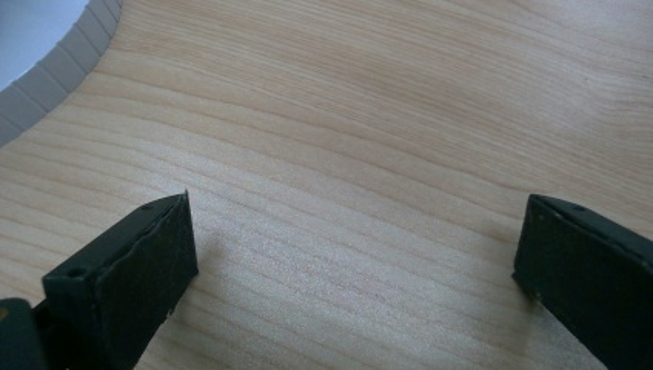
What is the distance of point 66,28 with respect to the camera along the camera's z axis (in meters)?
0.121

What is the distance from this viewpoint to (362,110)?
0.122 metres

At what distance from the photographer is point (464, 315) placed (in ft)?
0.298

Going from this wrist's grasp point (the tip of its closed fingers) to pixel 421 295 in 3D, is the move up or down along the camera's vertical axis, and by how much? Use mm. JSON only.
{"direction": "down", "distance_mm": 24}

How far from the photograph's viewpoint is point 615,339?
61 mm

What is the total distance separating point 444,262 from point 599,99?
0.302 ft

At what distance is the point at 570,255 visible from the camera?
0.068 m

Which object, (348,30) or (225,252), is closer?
(225,252)

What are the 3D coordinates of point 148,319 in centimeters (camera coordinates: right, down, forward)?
(-3.5, 2.7, 6.5)

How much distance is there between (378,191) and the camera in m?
0.107

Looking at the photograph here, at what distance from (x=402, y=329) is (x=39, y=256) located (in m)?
0.106

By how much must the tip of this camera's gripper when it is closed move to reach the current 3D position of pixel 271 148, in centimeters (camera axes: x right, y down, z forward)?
(-2.7, -1.9, 0.2)

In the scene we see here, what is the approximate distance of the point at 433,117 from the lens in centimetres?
12.0

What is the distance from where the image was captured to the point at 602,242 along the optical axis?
0.061 meters

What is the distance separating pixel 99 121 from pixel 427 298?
125 mm

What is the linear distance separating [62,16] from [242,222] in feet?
0.348

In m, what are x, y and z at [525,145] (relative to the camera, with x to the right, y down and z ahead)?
(0.069, -0.013, 0.115)

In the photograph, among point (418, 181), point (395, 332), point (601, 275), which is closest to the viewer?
point (601, 275)

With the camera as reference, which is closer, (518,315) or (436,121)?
(518,315)

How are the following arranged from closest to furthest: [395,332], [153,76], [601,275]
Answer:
[601,275]
[395,332]
[153,76]

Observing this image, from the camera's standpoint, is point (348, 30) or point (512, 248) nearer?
point (512, 248)

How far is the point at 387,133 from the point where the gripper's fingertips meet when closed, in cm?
2.8

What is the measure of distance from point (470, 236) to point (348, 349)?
0.048 metres

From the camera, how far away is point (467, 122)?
12.0 centimetres

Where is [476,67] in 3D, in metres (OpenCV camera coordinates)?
(0.060, -0.046, 0.132)

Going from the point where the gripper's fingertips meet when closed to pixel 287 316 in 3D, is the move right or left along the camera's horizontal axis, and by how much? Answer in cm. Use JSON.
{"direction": "left", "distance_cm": 1.9}

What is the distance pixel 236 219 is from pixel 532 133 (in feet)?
0.346
